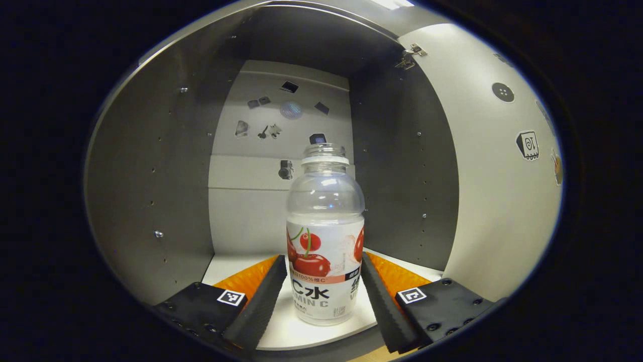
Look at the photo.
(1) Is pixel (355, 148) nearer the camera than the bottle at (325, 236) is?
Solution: no
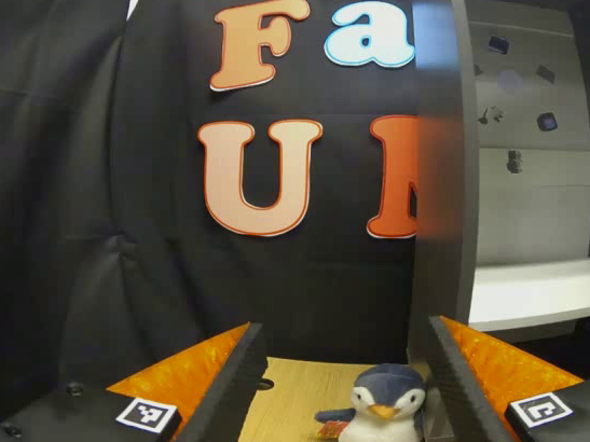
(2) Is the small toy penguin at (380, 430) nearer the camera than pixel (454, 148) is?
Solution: no
